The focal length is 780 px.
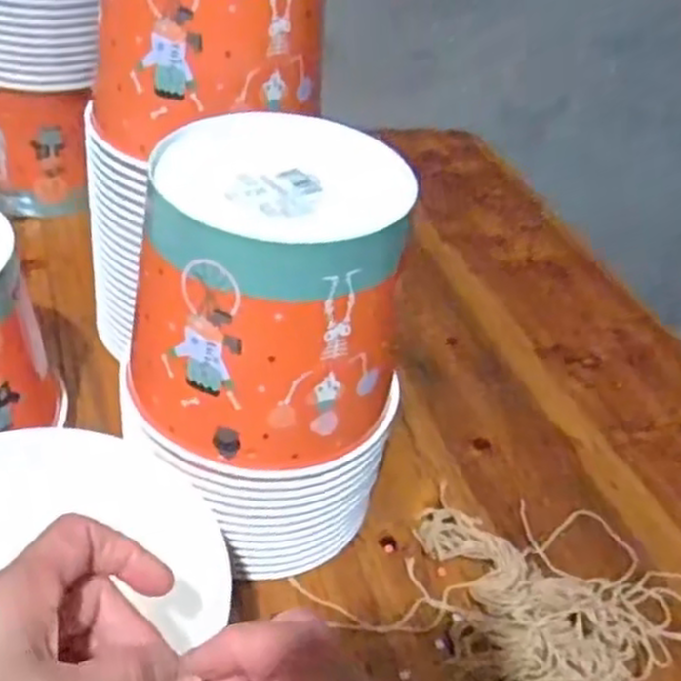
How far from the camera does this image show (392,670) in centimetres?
44.1

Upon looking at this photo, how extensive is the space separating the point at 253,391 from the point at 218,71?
197mm

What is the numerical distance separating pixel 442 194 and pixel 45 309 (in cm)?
44.7

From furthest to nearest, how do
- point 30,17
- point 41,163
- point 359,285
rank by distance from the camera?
point 41,163, point 30,17, point 359,285

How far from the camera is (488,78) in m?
1.080

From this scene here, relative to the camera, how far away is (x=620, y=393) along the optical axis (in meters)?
0.674

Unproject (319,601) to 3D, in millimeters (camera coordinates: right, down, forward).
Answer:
(-13, 158, 464)

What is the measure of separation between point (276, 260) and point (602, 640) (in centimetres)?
30.0

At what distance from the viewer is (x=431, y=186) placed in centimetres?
87.6

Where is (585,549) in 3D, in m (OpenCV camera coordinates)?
(0.159, 0.138, 0.529)

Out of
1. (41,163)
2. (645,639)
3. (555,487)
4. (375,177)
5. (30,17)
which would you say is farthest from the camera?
(41,163)

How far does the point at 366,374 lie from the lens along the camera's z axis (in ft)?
1.335

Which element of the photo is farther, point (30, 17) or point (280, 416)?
point (30, 17)

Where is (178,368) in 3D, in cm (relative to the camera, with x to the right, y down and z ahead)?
(-8.4, 1.4, 39.1)

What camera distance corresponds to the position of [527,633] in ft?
1.472

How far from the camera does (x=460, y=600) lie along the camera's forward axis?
482 mm

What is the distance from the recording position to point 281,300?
35.8 centimetres

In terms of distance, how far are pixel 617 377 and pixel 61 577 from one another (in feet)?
1.810

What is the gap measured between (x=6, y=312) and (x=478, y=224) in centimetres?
54.1

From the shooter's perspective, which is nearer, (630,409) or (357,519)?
(357,519)

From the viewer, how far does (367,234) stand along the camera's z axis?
35.2 cm

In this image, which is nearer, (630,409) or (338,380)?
(338,380)

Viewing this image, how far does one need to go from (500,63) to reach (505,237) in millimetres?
357
